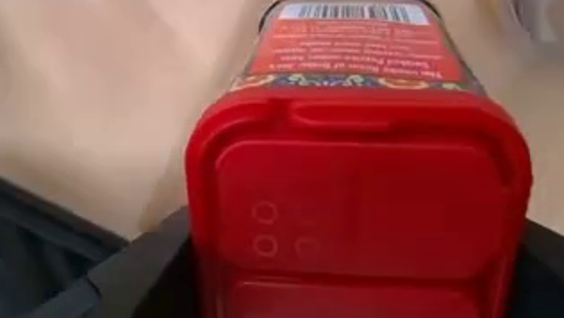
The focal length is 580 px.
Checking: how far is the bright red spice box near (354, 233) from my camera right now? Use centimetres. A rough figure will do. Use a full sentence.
Looking through the camera, the bright red spice box near (354, 233) is about 8 centimetres away.
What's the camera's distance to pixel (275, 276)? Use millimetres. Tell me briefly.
The distance between the lens and pixel (275, 276) is 85 millimetres.
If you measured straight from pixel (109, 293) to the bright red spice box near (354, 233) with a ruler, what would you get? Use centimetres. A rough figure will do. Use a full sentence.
The bright red spice box near (354, 233) lies at a distance from pixel (109, 293) of about 3 centimetres.
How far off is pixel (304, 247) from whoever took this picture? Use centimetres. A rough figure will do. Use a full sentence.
Seen from the camera, pixel (304, 247) lies at a depth of 8 centimetres.
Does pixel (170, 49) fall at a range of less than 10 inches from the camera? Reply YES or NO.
YES
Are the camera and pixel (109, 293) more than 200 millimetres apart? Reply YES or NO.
NO
